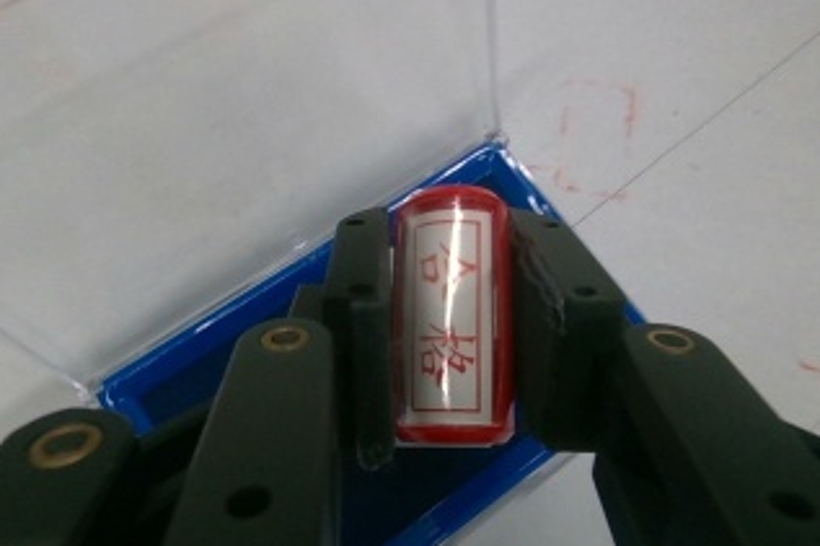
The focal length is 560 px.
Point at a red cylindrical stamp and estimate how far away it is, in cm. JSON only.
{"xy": [451, 262], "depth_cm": 10.3}
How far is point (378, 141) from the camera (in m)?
0.184
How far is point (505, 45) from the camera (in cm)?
19.5
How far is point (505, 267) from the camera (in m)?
0.106
